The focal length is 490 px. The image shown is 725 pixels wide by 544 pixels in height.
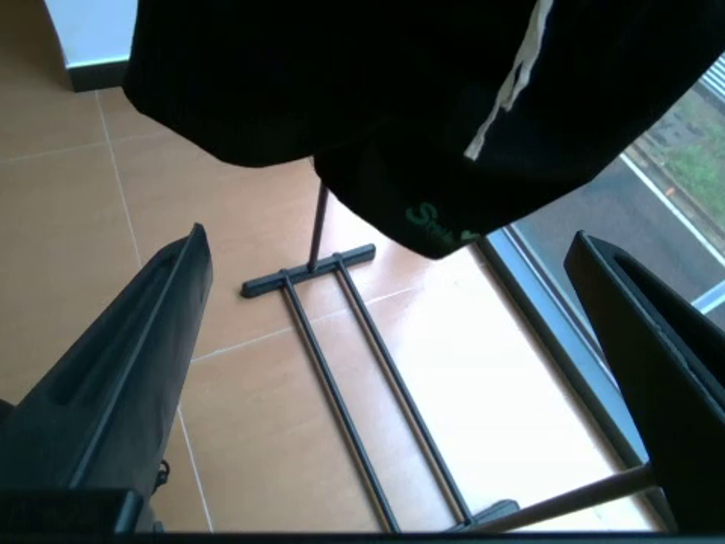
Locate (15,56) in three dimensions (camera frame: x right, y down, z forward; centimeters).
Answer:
(-125.1, -77.7, 170.8)

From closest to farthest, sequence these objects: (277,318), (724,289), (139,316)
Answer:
1. (139,316)
2. (724,289)
3. (277,318)

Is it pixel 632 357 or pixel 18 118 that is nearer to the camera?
pixel 632 357

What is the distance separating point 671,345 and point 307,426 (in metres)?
1.101

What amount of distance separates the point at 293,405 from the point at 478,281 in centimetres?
65.3

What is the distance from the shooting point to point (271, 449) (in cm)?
110.7

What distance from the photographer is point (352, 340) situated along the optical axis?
128.6cm

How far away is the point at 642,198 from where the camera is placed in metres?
1.048

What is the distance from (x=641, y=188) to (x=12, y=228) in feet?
5.232

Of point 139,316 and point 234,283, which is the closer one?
point 139,316

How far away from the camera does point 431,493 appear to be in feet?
3.600

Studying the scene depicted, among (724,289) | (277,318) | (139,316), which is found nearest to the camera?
(139,316)

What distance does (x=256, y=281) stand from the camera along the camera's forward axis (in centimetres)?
132.8

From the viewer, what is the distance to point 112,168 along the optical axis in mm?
1495

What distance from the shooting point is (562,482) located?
115.3 centimetres

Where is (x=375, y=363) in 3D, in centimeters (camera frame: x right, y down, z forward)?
(3.2, 23.6, 125.9)

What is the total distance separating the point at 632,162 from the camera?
104.8 cm

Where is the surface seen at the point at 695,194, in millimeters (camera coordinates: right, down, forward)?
(641, -150, 940)

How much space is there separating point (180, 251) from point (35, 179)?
5.216 ft

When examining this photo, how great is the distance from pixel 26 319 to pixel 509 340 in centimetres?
126.1

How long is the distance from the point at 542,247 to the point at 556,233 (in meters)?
0.079

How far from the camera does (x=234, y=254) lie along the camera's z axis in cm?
138.7

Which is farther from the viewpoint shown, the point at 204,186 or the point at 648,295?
the point at 204,186
